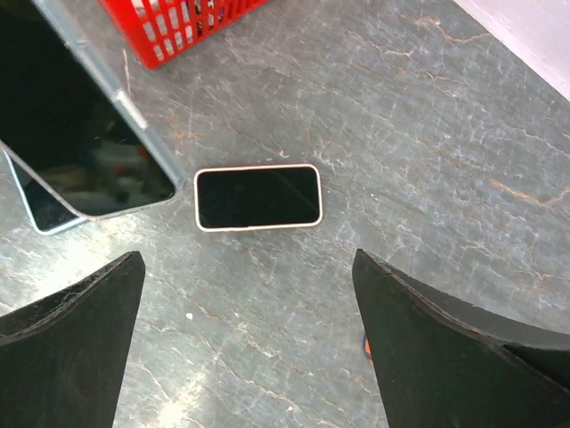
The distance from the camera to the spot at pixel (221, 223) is 45.0 cm.
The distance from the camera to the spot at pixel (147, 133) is 16.6 cm.
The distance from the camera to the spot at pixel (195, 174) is 46.5 cm.
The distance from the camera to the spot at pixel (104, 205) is 19.5 cm.
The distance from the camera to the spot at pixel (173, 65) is 47.9 cm.
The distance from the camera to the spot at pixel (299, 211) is 46.7 cm.
